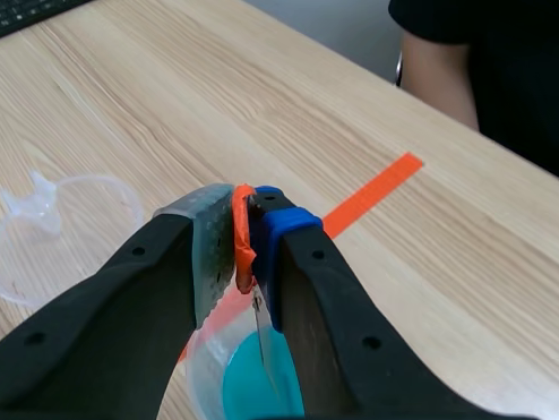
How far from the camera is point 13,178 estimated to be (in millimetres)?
417

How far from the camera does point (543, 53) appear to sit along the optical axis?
44.7cm

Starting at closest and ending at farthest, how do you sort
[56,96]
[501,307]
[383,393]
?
[383,393], [501,307], [56,96]

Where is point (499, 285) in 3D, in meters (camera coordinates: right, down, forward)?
(0.157, 0.054, 0.315)

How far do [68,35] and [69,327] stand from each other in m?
0.599

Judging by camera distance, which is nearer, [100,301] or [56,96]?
[100,301]

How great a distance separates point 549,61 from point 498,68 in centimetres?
5.7

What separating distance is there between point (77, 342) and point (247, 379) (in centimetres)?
21.0

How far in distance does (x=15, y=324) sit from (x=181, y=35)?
0.373 m

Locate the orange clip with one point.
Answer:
(244, 249)

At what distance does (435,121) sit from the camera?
0.416 meters

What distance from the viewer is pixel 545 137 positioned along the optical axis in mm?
493

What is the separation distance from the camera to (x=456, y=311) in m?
0.307

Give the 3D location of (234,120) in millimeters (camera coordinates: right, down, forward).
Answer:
(-44, -89, 440)

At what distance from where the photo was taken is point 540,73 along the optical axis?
461 millimetres

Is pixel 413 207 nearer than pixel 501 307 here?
No

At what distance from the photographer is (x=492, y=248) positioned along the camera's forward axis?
332mm

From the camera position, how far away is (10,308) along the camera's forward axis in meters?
0.337
